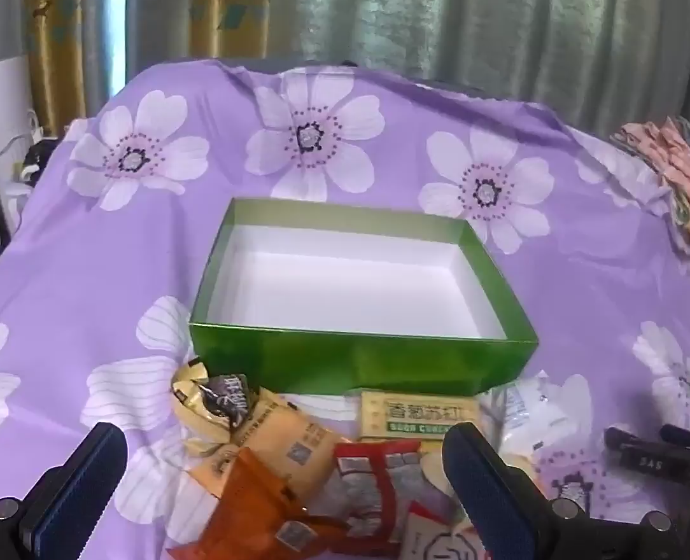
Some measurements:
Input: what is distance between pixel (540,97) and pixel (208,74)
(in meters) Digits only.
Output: 0.941
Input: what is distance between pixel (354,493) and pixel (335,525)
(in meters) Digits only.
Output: 0.056
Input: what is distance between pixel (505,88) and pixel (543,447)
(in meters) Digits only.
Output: 1.002
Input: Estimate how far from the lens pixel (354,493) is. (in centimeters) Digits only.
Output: 21.8
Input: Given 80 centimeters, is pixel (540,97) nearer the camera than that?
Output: No.
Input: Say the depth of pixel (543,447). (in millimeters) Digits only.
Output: 284
